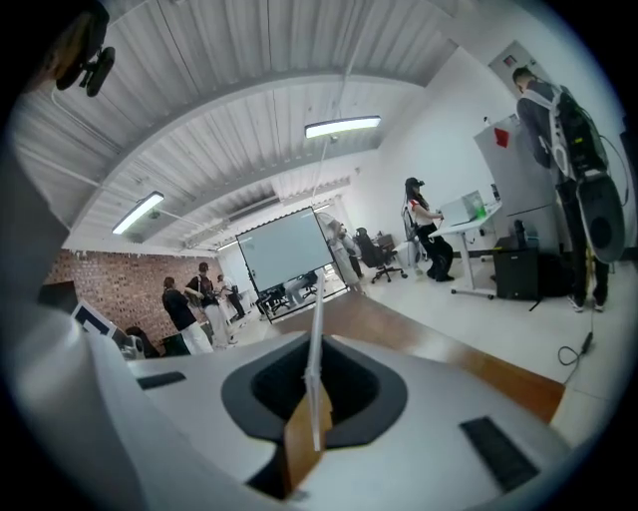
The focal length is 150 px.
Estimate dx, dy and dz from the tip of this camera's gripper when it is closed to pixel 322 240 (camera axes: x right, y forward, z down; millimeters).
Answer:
(77, 2107, -252)

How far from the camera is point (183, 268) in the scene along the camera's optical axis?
348.5cm

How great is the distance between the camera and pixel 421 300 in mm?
1699

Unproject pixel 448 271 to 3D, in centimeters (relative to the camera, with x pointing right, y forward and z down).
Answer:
(188.0, 176.0, 26.8)

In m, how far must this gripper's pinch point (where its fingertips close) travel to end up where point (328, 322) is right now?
0.626

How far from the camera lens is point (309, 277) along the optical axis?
3668 millimetres

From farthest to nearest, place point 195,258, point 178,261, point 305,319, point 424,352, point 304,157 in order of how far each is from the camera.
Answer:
point 195,258 > point 178,261 > point 304,157 > point 305,319 > point 424,352

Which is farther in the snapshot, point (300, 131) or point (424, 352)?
point (300, 131)

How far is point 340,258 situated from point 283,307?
2.308m

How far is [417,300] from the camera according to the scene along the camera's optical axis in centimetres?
174.4

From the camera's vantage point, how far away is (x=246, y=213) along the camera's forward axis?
11.759 ft

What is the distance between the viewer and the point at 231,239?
15.364 ft

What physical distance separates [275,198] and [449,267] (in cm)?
386.6

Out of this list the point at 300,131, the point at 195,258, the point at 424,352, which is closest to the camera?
the point at 424,352

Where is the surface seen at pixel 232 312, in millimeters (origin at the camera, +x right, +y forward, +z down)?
(-2818, 4411, 1974)

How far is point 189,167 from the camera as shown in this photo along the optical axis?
168.4 centimetres

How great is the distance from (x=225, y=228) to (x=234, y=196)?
1.156m

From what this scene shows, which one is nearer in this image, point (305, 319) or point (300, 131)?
point (305, 319)

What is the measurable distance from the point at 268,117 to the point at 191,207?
2227 mm

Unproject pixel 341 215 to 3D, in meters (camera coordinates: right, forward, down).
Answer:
(0.882, 5.460, -1.430)

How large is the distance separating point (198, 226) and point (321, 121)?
390.7 centimetres

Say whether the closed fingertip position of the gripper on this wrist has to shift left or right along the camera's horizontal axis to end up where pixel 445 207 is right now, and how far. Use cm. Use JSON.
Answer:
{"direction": "right", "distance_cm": 138.4}

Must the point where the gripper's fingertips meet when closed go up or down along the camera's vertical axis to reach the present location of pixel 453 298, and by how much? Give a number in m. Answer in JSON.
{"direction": "down", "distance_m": 0.481}

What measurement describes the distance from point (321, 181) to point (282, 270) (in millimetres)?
3308

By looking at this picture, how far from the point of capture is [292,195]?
441.1 centimetres

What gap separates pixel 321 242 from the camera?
2.212 metres

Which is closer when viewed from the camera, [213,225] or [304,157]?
[304,157]
